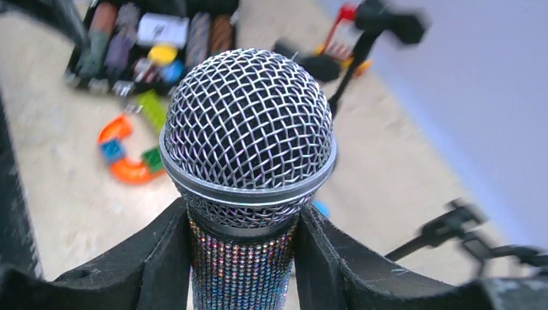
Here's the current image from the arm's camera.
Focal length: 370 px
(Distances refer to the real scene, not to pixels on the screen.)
[request] So how far is the spot at pixel (379, 29) from the spot at pixel (150, 96)? Write numbers in words.
[reply] forty centimetres
[request] Measure how far the spot at pixel (355, 254) and the spot at pixel (107, 17) are from each other. Write numbers in words.
[reply] seventy-five centimetres
[request] The spot at pixel (519, 213) is further than the spot at pixel (355, 254) by how much? Write numbers in words.
[reply] fifty-seven centimetres
[request] Estimate the distance between the camera and the spot at pixel (150, 96). Write numbers in words.
[reply] sixty-four centimetres
[request] Looking at this photo, what's the depth of the spot at pixel (379, 29)? Write numbers in words.
[reply] forty-two centimetres
[request] How far would I have to move to get from the spot at pixel (112, 211) to the spot at pixel (519, 213) in a straight line? Write numbers in words.
[reply] sixty-nine centimetres
